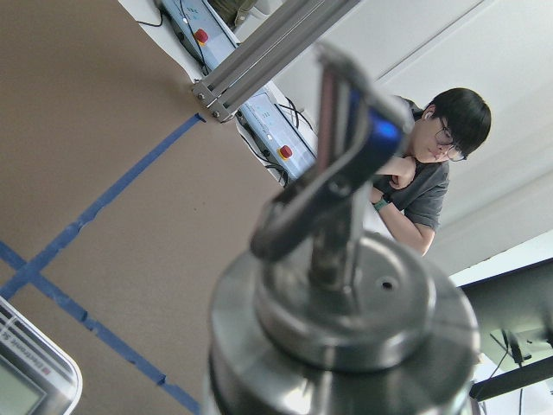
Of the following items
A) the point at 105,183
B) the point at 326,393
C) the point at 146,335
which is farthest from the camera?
the point at 105,183

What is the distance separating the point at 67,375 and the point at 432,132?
4.042ft

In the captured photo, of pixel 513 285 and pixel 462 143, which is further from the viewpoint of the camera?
pixel 462 143

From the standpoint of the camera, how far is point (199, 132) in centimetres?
54.2

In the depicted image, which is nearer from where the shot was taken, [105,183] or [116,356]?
[116,356]

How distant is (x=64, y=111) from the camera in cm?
37.3

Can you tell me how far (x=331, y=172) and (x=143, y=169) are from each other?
34.1 cm

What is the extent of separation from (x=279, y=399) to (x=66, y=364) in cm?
18.4

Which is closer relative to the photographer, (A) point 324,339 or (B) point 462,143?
(A) point 324,339

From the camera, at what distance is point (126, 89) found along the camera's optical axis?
0.467m

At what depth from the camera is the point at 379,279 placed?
0.133 metres

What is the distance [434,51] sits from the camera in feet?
7.321

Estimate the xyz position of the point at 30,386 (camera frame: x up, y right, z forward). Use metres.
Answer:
(-0.099, -0.136, 0.219)

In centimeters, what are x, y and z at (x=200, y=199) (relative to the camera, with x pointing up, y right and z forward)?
(0.8, -9.0, 46.7)

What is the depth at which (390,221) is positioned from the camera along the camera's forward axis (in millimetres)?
1391

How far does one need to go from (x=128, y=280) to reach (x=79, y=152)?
127mm

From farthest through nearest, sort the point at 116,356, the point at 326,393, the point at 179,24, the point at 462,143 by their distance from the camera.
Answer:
the point at 462,143
the point at 179,24
the point at 116,356
the point at 326,393

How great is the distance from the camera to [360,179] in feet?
0.373

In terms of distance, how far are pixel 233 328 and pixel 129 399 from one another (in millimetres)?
200

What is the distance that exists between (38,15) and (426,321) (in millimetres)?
477

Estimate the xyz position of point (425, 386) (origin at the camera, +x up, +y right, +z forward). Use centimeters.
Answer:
(-5.0, 4.1, 11.1)

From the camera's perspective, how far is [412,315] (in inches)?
4.77

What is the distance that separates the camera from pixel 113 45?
0.493 m
